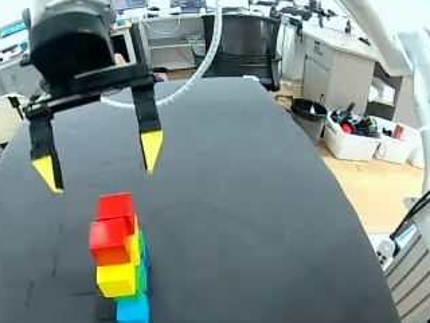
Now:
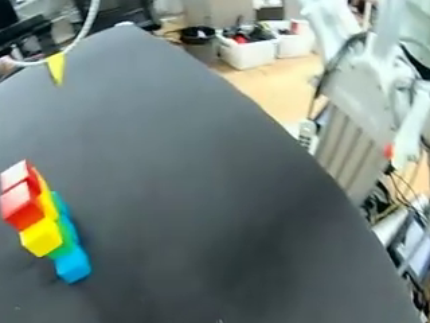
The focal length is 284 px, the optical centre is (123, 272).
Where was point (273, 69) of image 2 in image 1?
[368, 167]
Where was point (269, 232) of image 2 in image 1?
out of view
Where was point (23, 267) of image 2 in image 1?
[82, 291]
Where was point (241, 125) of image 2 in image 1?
[336, 233]
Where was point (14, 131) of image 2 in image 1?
[116, 146]
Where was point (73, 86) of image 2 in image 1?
[187, 125]
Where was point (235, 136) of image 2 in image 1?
[328, 243]
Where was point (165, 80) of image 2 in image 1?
[279, 155]
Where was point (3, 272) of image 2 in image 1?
[59, 286]
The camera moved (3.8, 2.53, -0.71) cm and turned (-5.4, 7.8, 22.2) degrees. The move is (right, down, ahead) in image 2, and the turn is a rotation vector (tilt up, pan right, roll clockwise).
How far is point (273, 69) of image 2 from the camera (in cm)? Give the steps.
Match in image 1: (368, 167)
Lens distortion: too large to triangulate
Depth ≈ 139.0 cm
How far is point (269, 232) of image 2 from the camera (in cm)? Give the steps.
Match in image 1: out of view, so can't triangulate
Depth ≈ 28.6 cm
